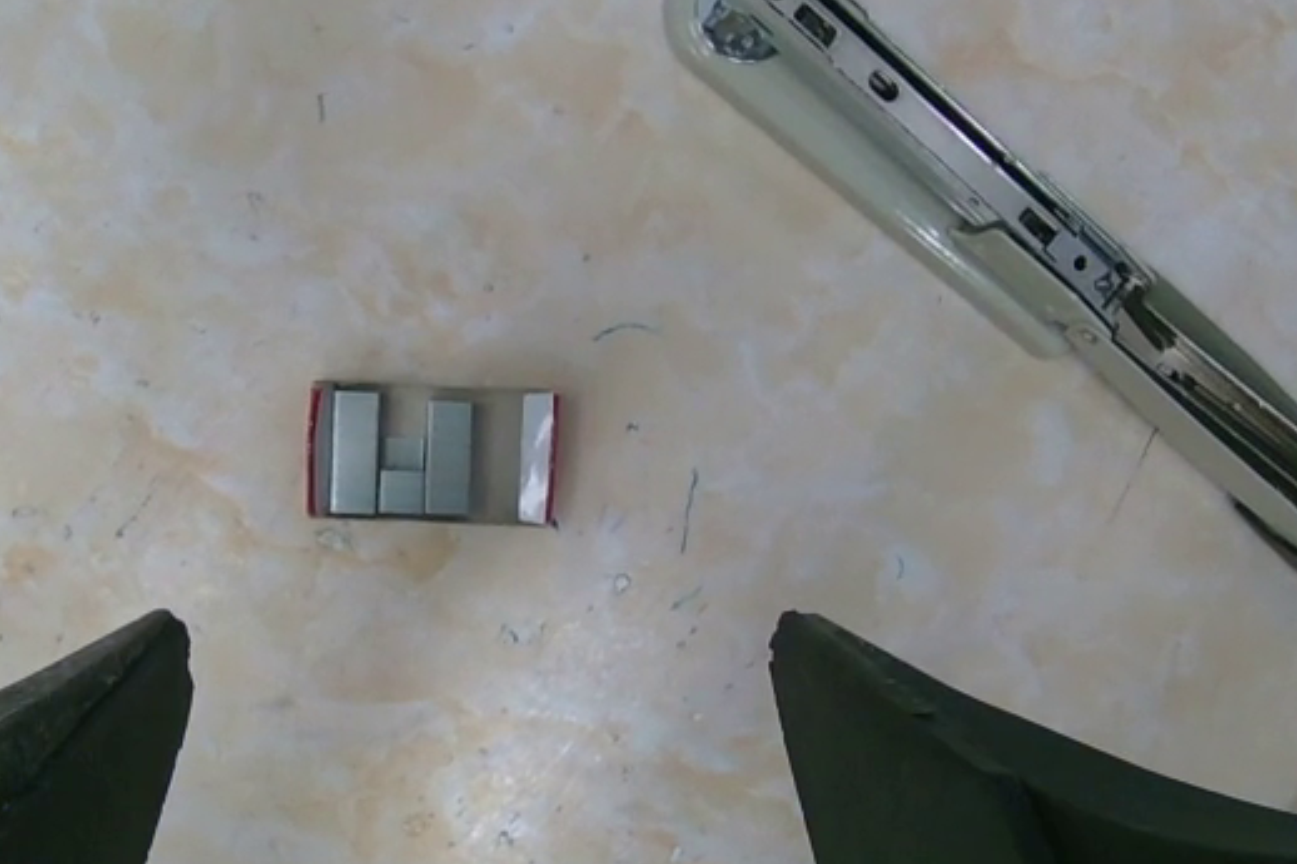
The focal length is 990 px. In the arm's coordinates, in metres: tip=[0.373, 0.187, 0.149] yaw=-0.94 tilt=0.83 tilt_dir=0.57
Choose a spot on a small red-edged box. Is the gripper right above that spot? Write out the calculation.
Small red-edged box: at (466, 454)
Going straight down, the gripper lands at: (461, 548)
Gap right in the image ≈ 0.001 m
Gap up in the image ≈ 0.027 m
Image right, in the arm's axes = (cos(yaw), sin(yaw)) = (cos(-0.94), sin(-0.94)) = (0.590, -0.808)
Image up, in the arm's axes = (-sin(yaw), cos(yaw)) = (0.808, 0.590)
Move = gap right * image right + gap up * image up = 0.001 * (0.590, -0.808) + 0.027 * (0.808, 0.590) = (0.022, 0.015) m
Target = tip + move = (0.373, 0.187) + (0.022, 0.015) = (0.395, 0.202) m
Distance to move = sqrt(0.022^2 + 0.015^2) = 0.027 m
Lined up (within 0.02 m)? 0.027 >= 0.02, so no
